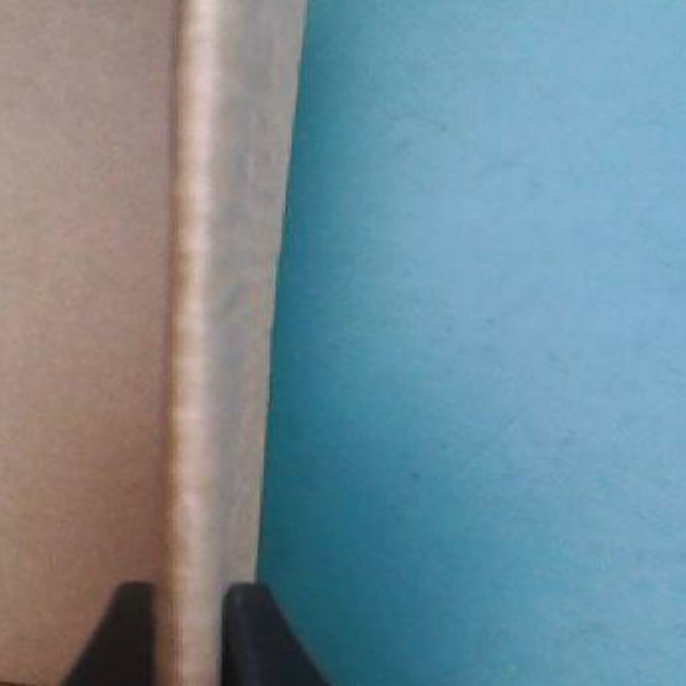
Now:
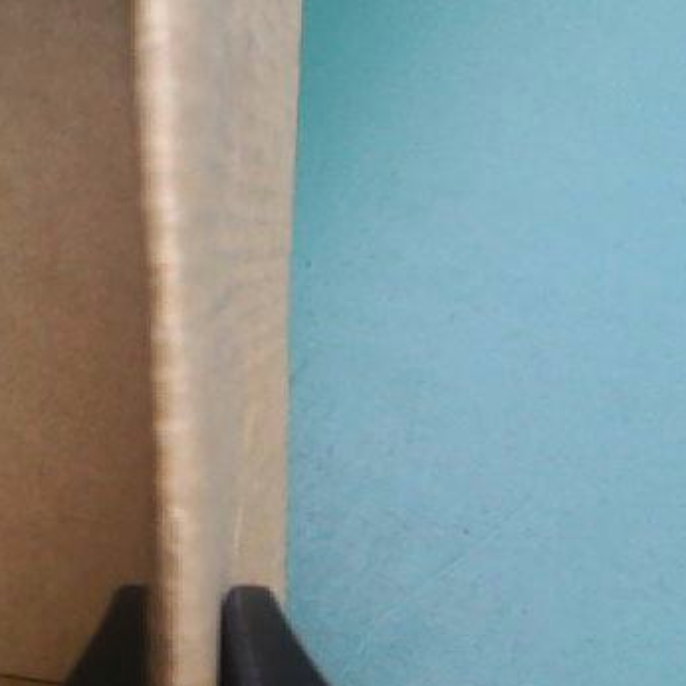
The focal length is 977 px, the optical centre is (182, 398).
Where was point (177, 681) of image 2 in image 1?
moved
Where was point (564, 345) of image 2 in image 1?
[554, 162]
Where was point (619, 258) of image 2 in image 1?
[652, 1]
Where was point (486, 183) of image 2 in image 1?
out of view
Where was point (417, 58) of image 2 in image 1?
out of view
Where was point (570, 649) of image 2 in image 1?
[546, 624]
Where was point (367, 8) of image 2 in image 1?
out of view
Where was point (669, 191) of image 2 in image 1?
out of view
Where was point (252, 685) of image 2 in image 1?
on the gripper
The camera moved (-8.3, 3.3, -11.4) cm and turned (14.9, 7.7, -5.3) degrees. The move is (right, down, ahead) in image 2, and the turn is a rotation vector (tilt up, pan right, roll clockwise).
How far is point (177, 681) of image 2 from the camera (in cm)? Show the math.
Same point in image 1: it moved, so can't triangulate
Estimated depth ≈ 9.6 cm
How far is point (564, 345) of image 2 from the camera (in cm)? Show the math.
Same point in image 1: (554, 162)
Lens distortion: small
With the camera's turn undone = (554, 162) rotated by (-14.9, -7.7, 5.3) degrees = (410, 452)
Parallax in x = 410 - 564 = -154 px
Pixels from centre = 410 - 182 = 228 px
Depth = (focal length * move right - pixels from centre * move ahead) / parallax = (977 * (-8.3) - 228 * (-11.4)) / (-154) = (-8109.1 - (-2599.2)) / (-154) = -5509.9 / (-154) = 35.8 cm
